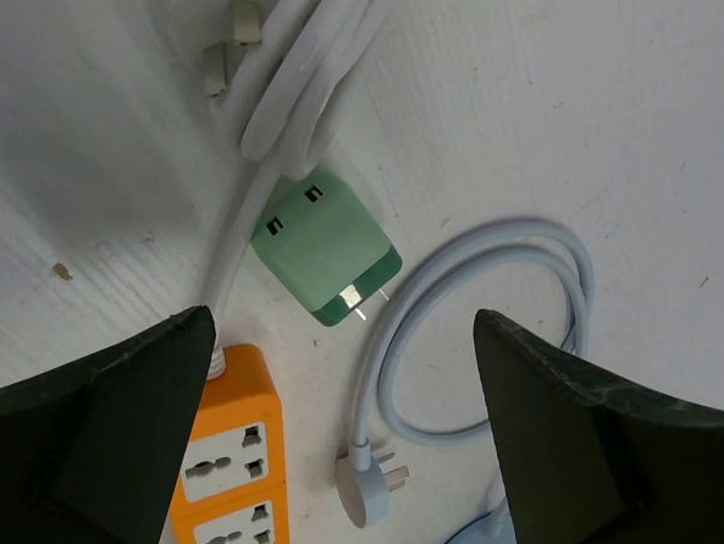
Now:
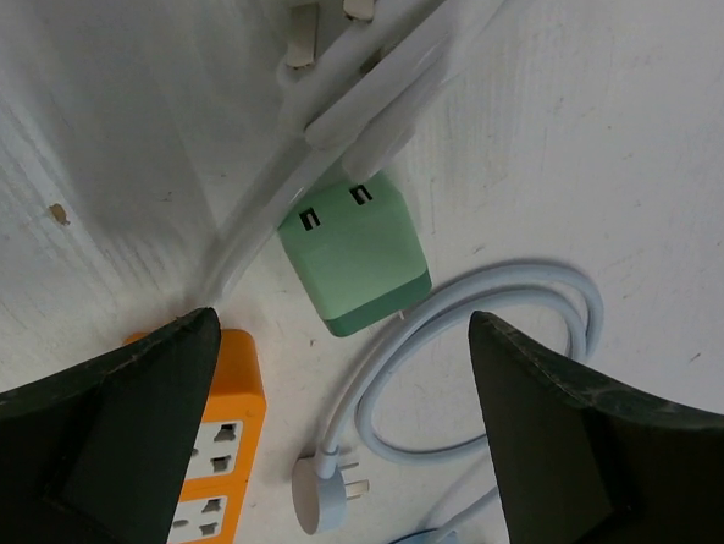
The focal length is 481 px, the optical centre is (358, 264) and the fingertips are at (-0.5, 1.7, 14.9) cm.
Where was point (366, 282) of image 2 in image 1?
[338, 269]
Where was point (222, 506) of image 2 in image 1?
[269, 512]
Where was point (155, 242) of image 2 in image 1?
[149, 278]
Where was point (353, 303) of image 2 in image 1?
[332, 291]
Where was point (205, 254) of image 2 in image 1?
[197, 281]
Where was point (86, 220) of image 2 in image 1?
[85, 272]
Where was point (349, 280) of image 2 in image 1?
[322, 270]
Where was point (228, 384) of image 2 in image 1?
[242, 390]
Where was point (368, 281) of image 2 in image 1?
[339, 268]
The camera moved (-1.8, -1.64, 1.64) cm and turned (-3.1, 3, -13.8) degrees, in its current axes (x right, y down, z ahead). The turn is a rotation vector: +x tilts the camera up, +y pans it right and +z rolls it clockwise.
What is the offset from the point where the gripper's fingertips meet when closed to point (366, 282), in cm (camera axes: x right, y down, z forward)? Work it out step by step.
In image 1: (338, 269)
Lens distortion: small
With the camera's turn undone = (338, 269) rotated by (3.1, -3, 13.8) degrees = (315, 235)
Shift in x = 315 − 366 = -51 px
Pixels from centre = 315 − 358 = -43 px
Depth = (focal length × move right − pixels from centre × move ahead) ÷ shift = (481 × (-1.8) − (-43) × 1.64) ÷ (-51) = (-865.8 − (-70.52)) ÷ (-51) = -795.28 ÷ (-51) = 15.6 cm
Right of the camera = (x − centre x) × depth ÷ focal length = (366 − 358) × 15.6 ÷ 481 = 0.3 cm
Down from the camera = (y − centre y) × depth ÷ focal length = (282 − 264) × 15.6 ÷ 481 = 0.6 cm
From the fingertips = (right, down, depth) − fingertips = (0.3, 0.6, 15.6) − (-0.5, 1.7, 14.9) = (0.8, -1.1, 0.7) cm
Between the fingers? maybe
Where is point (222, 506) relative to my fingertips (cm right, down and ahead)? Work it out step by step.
In image 1: (269, 512)
Lens distortion: small
With the camera's turn undone = (269, 512) rotated by (3.1, -3, 13.8) degrees = (192, 453)
Shift in y = 453 − 506 = -53 px
Pixels from centre = 453 − 264 = 189 px
Depth = (focal length × move down − pixels from centre × move ahead) ÷ shift = (481 × (-1.64) − 189 × 1.64) ÷ (-53) = (-788.84 − 309.96) ÷ (-53) = -1098.8 ÷ (-53) = 20.7 cm
Right of the camera = (x − centre x) × depth ÷ focal length = (222 − 358) × 20.7 ÷ 481 = -5.9 cm
Down from the camera = (y − centre y) × depth ÷ focal length = (506 − 264) × 20.7 ÷ 481 = 10.4 cm
From the fingertips = (right, down, depth) − fingertips = (-5.9, 10.4, 20.7) − (-0.5, 1.7, 14.9) = (-5.4, 8.7, 5.8) cm
Between the fingers? no
